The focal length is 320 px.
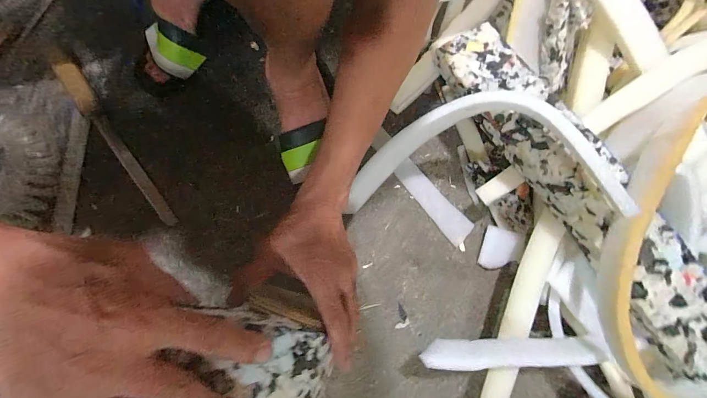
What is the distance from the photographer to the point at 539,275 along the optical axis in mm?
354

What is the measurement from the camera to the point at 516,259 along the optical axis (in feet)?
1.390

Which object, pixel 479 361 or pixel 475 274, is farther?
pixel 475 274

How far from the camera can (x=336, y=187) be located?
31.9 centimetres

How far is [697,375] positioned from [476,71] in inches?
14.70

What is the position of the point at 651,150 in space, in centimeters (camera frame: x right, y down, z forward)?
(30.9, -5.1, 33.1)

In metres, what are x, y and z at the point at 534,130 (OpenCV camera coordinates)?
(0.199, -0.075, 0.351)

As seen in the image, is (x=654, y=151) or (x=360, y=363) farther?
(x=360, y=363)

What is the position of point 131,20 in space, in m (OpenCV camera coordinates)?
(-0.391, -0.314, 0.562)

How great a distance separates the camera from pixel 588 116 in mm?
392

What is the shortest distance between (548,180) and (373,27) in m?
0.235

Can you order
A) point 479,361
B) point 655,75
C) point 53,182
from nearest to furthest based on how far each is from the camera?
point 479,361
point 655,75
point 53,182

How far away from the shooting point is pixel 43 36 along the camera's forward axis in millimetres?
573

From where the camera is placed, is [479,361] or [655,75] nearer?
[479,361]

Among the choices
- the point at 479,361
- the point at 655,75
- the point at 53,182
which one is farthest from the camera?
the point at 53,182

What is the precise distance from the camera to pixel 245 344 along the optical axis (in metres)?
0.203

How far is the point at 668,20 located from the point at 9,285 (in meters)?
0.653

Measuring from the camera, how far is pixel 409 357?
41.4cm

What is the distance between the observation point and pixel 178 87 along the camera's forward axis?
1.752ft

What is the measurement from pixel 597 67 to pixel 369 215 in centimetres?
34.2

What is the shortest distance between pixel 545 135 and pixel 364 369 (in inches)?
14.00

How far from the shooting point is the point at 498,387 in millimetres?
337

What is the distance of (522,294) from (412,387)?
0.183 meters
